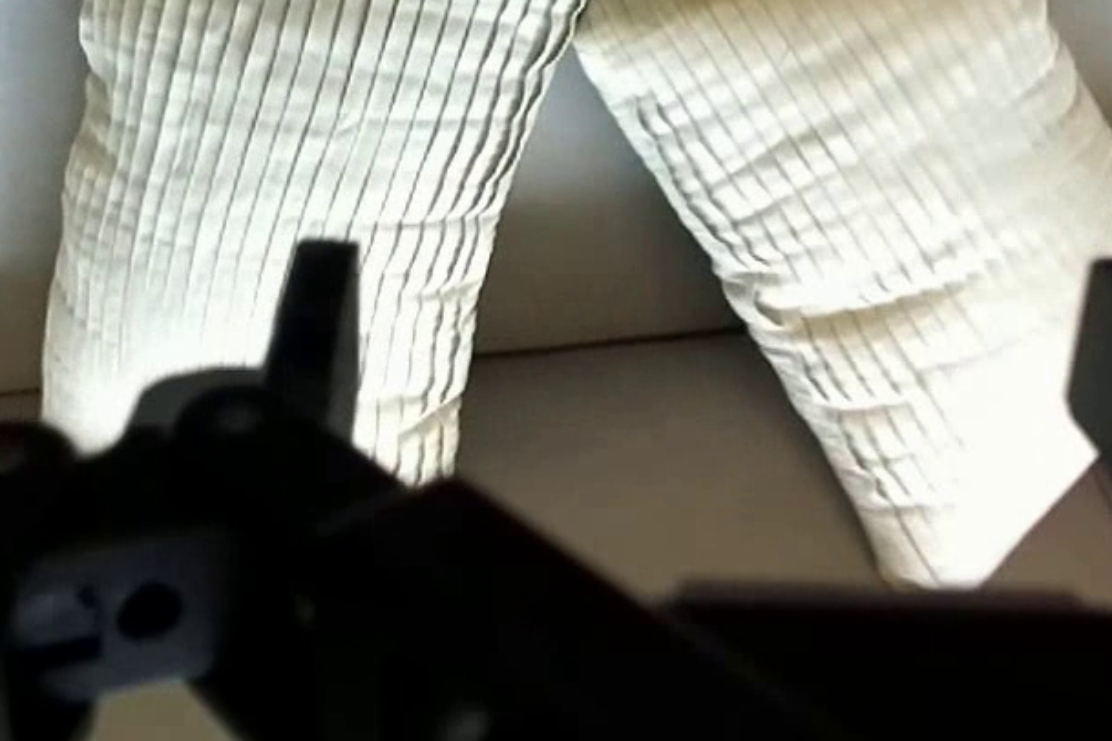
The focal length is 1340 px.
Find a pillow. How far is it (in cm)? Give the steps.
Location: (849, 104)
Opposite edges: (726, 290), (1079, 81)
Size in pixels = sqrt((1079 - 726)^2 + (290 - 81)^2) = 410 px
True size: about 22.4 cm
Distance from the camera = focal length * true size / size in pixels = 1340 * 22.4 / 410 = 73.2 cm
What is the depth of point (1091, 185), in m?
0.74
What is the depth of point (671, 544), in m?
0.83
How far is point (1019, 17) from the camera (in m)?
0.72
